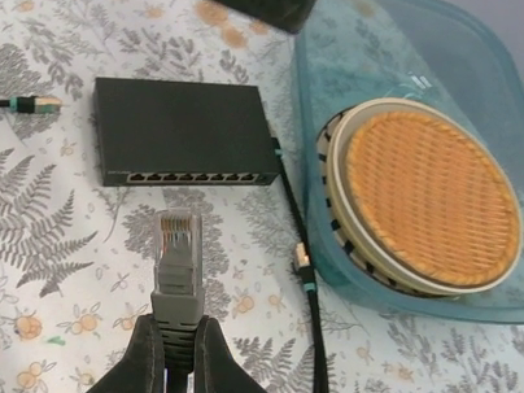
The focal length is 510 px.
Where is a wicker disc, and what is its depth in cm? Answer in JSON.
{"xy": [429, 192], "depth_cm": 47.2}
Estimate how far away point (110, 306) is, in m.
0.40
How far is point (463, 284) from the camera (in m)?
0.42
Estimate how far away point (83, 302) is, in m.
0.39
